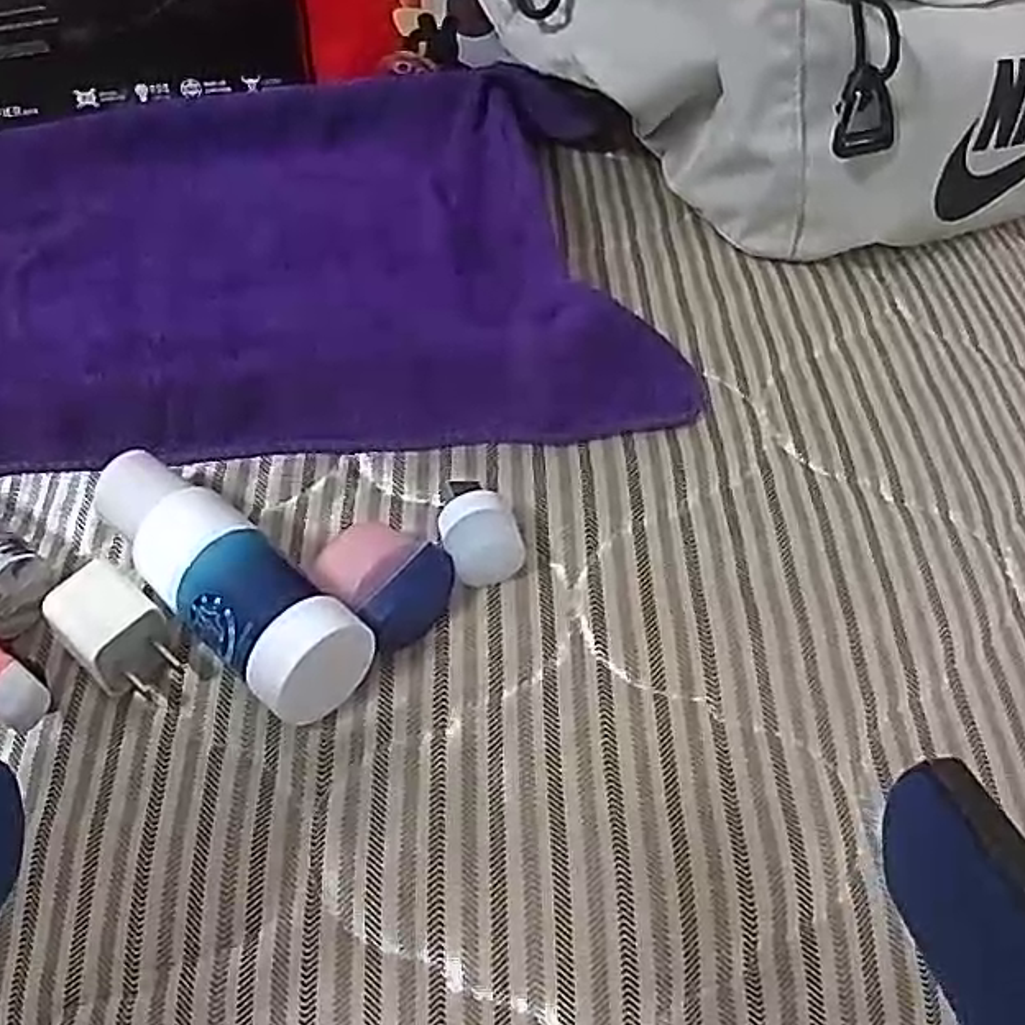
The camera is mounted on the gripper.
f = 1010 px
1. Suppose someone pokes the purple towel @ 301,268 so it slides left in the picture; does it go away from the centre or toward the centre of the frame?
Away from the centre.
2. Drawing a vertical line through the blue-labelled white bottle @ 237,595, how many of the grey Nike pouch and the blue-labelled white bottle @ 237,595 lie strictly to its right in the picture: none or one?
One.
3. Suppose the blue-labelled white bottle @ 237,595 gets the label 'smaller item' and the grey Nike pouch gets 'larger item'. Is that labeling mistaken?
No.
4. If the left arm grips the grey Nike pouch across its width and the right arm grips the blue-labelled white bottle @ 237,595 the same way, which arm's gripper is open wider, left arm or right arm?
Left arm.
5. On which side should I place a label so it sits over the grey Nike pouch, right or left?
Right.
